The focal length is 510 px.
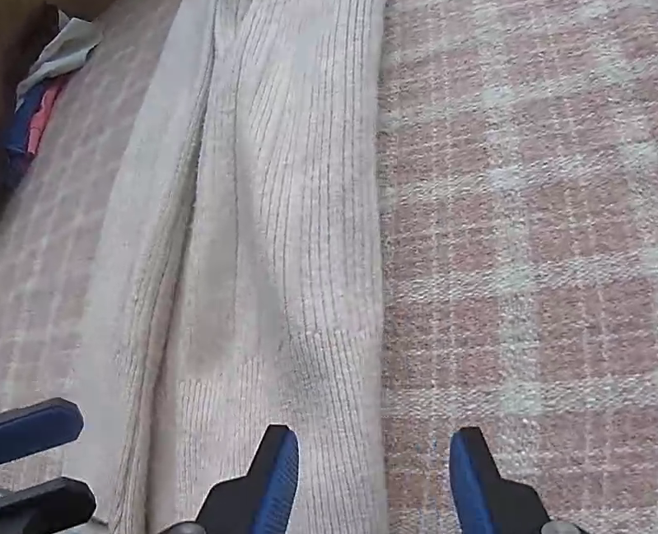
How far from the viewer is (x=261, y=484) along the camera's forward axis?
91 millimetres

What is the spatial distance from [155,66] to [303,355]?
12.32 inches

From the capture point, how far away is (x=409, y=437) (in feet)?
0.489

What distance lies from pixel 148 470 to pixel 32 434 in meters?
0.051

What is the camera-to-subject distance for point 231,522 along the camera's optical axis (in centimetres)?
8.1

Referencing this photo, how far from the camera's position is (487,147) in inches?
7.00

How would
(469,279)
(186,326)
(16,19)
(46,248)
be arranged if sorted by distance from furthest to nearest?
(16,19) → (46,248) → (186,326) → (469,279)

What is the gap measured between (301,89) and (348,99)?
27 mm

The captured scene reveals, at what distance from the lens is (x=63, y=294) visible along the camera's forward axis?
0.304 metres

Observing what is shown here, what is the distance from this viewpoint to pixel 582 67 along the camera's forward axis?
6.68 inches

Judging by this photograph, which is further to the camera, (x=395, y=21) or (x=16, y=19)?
(x=16, y=19)

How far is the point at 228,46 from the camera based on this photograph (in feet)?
0.850

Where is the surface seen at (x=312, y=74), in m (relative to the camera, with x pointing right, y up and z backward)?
(-0.009, 0.088, -0.220)

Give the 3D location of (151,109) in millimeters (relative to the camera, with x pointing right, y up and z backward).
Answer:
(-107, 96, -284)

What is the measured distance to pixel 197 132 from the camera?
229mm

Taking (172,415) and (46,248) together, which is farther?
(46,248)

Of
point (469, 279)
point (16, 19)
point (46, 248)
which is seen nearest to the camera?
point (469, 279)

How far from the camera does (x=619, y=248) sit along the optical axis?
0.138 metres

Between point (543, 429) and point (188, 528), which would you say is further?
point (543, 429)

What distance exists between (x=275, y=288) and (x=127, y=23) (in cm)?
45.6

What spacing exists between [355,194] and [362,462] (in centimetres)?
9.4

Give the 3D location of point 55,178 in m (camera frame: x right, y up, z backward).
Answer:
(-0.240, 0.081, -0.395)

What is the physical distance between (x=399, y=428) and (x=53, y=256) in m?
0.298
